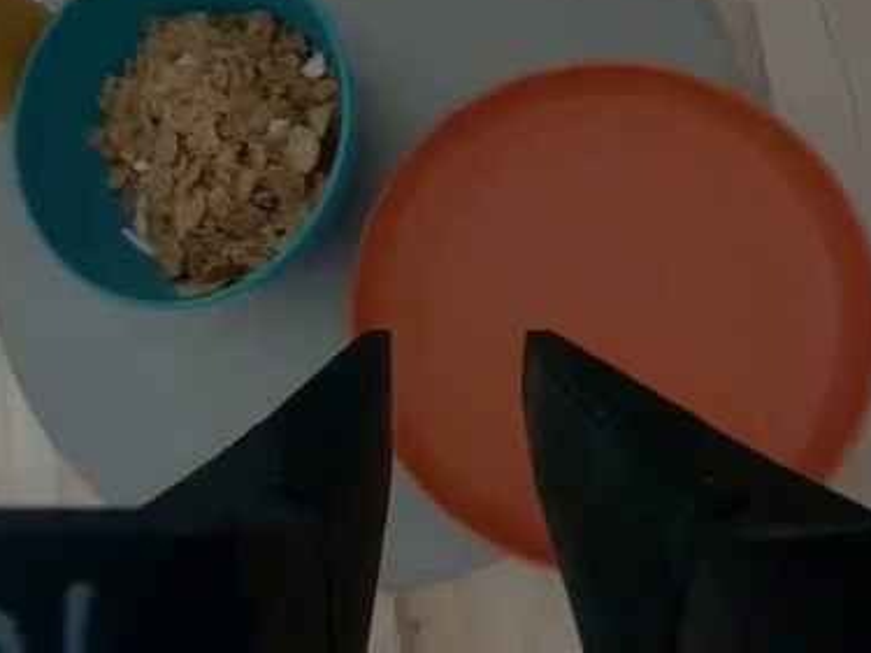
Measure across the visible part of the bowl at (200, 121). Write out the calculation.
Physical span ≈ 14.3 cm
Edge pixels: (14, 145), (351, 103)
Span in the image = √((351 − 14)² + (145 − 103)²) = 340 px
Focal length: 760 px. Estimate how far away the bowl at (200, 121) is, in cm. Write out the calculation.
Depth = focal length × physical span ÷ span in the image = 760 × 14.3 ÷ 340 = 32.0 cm
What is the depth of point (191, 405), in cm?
36.0
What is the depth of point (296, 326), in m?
0.352
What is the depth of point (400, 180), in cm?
31.7
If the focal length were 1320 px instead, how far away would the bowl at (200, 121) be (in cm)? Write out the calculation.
Depth = focal length × physical span ÷ span in the image = 1320 × 14.3 ÷ 340 = 55.5 cm
